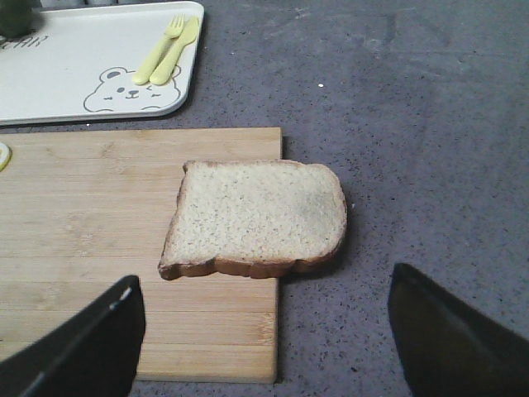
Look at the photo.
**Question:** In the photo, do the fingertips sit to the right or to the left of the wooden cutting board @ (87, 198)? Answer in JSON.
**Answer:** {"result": "right"}

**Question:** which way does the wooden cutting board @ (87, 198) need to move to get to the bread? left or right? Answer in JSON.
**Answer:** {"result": "right"}

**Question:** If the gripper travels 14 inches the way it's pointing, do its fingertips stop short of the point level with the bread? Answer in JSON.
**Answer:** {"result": false}

